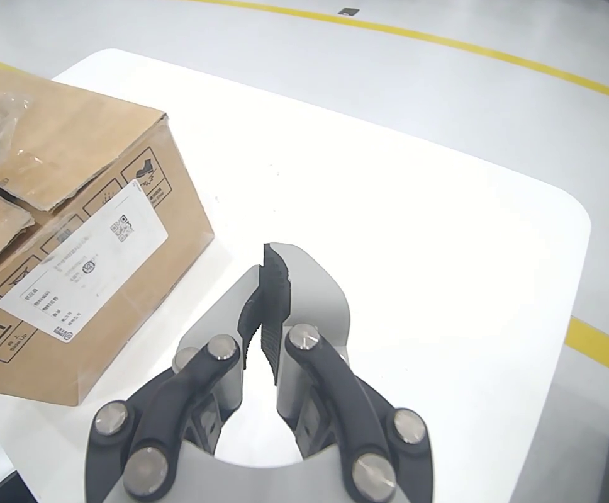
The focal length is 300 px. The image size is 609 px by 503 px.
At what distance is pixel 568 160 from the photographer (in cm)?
133.4

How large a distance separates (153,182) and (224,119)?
0.297 meters

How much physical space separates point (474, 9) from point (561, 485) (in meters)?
2.648

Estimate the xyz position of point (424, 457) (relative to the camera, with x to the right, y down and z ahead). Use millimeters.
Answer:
(26, 46, 66)

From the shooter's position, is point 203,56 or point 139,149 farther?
point 203,56

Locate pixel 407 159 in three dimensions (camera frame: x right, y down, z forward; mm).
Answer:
(137, -123, 433)

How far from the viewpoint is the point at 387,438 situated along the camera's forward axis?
68 millimetres

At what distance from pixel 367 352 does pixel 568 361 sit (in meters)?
0.929

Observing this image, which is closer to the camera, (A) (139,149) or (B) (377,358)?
(A) (139,149)

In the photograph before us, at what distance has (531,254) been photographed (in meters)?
0.354

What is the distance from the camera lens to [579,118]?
1486 mm

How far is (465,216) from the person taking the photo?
381 mm

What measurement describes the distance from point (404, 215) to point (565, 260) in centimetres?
18.0

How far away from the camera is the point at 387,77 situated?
1.664 meters

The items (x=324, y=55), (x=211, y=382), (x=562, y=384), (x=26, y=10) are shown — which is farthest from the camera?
(x=26, y=10)

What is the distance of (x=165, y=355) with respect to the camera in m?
0.291

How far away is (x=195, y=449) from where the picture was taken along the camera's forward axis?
59 millimetres

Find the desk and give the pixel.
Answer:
(409, 212)
